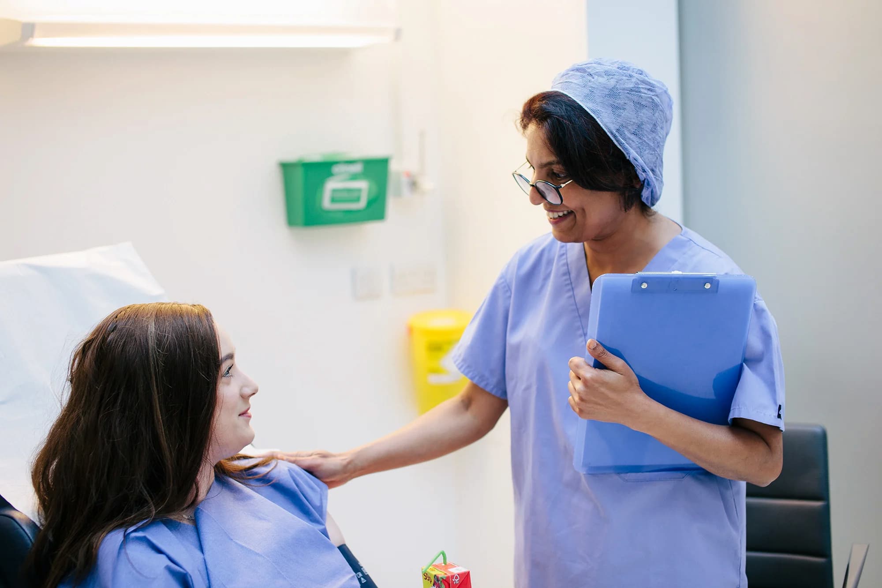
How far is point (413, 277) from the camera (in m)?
2.56
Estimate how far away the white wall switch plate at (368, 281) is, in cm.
245.3
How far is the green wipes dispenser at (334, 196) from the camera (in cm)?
223.2
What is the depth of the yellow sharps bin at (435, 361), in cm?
244.3
